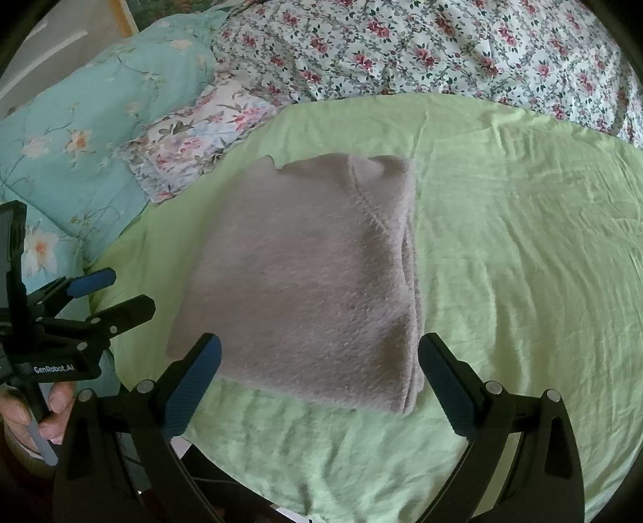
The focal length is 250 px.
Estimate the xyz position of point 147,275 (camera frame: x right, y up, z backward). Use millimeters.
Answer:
(-296, -18, -354)

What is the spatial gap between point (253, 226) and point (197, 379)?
0.175 m

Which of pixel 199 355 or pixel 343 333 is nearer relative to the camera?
pixel 199 355

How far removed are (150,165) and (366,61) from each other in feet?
1.922

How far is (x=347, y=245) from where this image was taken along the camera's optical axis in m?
0.195

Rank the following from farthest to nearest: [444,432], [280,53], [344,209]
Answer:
1. [280,53]
2. [344,209]
3. [444,432]

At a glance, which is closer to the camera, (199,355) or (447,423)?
(199,355)

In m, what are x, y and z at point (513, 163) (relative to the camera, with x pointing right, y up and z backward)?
(0.303, 0.157, -0.270)

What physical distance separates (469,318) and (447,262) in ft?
0.203

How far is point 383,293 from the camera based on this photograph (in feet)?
0.547

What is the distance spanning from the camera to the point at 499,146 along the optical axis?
0.957ft

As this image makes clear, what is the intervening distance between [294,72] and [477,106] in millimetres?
452

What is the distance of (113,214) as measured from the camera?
436 millimetres

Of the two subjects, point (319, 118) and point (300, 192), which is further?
point (319, 118)

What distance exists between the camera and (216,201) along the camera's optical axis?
0.428m

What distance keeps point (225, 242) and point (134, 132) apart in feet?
1.740

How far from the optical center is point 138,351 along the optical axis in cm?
26.0

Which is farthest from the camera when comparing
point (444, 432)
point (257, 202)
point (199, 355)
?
point (257, 202)

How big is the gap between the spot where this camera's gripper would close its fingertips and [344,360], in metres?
0.044

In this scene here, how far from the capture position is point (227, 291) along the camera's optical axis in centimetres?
21.2

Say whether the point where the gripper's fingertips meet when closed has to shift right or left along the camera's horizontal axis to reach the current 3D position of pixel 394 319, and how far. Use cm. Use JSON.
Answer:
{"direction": "right", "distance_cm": 5.1}

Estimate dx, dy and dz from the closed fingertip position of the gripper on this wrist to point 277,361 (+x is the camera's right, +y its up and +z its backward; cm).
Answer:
(-3.1, -3.3, -4.0)

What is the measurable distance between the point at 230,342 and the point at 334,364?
0.289 ft

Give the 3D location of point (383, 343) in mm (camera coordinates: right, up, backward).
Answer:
(44, -53, -156)

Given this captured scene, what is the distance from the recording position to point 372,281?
0.569 feet

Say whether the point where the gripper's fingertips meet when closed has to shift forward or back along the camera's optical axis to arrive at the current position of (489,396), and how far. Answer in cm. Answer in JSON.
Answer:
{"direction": "back", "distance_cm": 7.2}

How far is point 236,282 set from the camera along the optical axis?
21.2 centimetres
